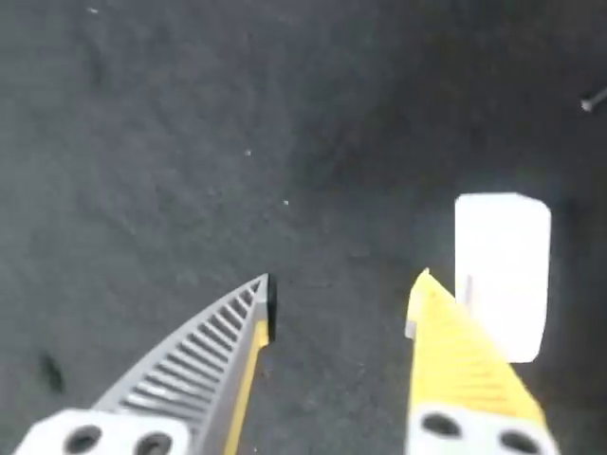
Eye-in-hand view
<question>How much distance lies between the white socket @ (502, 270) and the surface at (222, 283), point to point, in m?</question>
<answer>Roughly 0.107 metres in a straight line.</answer>
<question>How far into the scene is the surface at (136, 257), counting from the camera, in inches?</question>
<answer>That's 7.3 inches.</answer>
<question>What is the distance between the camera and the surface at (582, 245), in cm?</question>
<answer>It's about 14.9 centimetres away.</answer>
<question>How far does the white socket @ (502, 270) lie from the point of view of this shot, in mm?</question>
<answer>Roughly 153 millimetres from the viewpoint.</answer>
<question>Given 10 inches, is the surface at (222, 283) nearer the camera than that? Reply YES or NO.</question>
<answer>YES</answer>
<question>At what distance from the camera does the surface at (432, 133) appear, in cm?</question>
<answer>15.5 centimetres from the camera.</answer>
